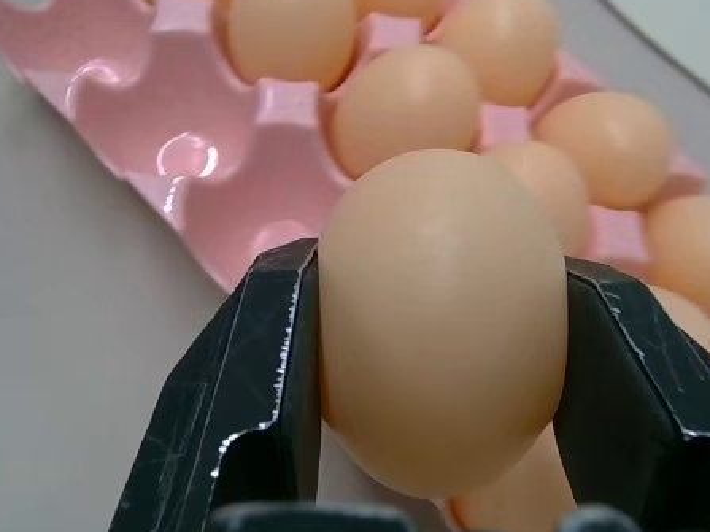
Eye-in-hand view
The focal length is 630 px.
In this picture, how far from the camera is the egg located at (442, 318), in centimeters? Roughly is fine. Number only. 8
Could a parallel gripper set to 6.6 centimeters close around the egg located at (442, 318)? yes
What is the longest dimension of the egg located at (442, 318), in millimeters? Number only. 50
